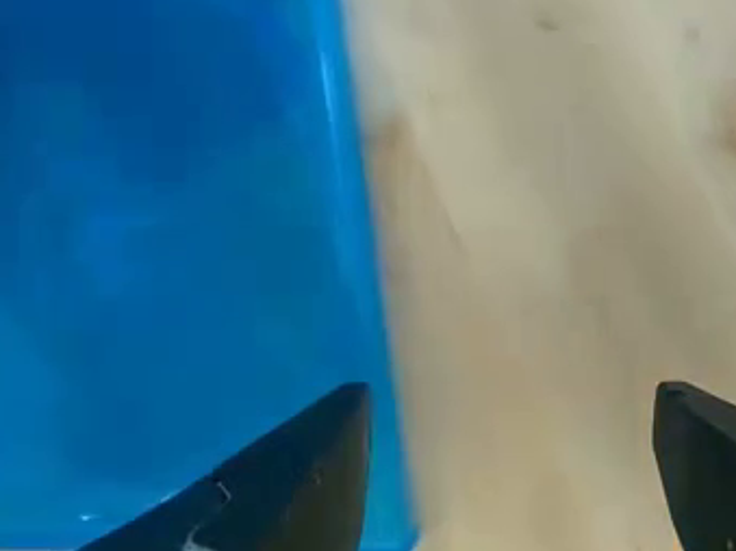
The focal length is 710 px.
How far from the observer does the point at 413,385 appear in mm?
151

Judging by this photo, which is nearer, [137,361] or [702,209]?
[702,209]

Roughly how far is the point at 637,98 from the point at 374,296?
65 mm

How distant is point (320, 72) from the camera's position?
0.146 meters

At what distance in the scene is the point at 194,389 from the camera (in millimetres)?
165

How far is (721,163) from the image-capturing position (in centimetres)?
11.8

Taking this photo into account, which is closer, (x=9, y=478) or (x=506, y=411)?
(x=506, y=411)

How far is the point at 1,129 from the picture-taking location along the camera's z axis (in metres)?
0.180

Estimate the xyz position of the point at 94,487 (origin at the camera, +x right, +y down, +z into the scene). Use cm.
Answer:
(-6.6, 5.2, 18.0)

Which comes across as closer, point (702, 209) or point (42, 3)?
point (702, 209)

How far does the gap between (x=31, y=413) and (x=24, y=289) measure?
0.102 ft

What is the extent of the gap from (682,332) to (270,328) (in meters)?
0.085

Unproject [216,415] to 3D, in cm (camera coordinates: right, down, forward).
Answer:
(-3.3, 3.2, 16.4)

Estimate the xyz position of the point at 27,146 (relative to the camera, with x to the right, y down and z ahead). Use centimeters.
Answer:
(-7.8, -3.0, 17.8)

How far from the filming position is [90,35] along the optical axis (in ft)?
0.549

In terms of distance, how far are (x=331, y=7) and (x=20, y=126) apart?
8.1 centimetres

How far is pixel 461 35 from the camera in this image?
0.138 meters

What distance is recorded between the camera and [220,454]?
16.4 cm

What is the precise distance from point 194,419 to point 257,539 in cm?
10.7

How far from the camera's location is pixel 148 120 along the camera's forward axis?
0.535 feet

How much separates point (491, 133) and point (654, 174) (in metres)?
0.032
